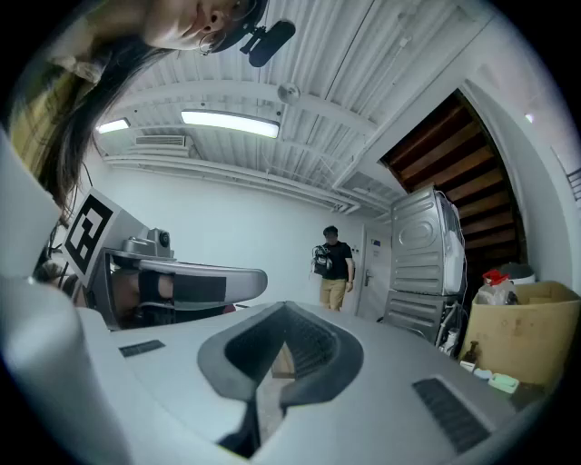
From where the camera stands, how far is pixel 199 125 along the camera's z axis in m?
1.26

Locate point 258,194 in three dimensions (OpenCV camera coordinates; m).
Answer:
(-0.552, -0.717, 2.434)

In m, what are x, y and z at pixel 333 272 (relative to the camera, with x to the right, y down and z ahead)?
(0.620, 0.523, 1.779)

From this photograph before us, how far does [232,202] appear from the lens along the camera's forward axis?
231.0 centimetres

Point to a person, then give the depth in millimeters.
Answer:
[334, 263], 1784 millimeters

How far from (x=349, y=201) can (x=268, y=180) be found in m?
1.46

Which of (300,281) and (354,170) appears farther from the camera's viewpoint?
(300,281)

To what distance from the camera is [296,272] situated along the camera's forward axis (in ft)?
7.39

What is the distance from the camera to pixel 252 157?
2.07 metres

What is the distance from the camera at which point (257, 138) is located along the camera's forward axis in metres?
1.69

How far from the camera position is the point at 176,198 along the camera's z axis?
6.939ft

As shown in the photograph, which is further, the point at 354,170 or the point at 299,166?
the point at 299,166

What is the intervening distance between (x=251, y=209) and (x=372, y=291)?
287.7 centimetres

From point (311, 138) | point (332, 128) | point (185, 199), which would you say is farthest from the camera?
point (185, 199)

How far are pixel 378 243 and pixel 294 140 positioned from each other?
2626 mm

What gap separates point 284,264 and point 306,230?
2.400 ft

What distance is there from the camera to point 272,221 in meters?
2.37

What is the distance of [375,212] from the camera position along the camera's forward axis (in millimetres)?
2870
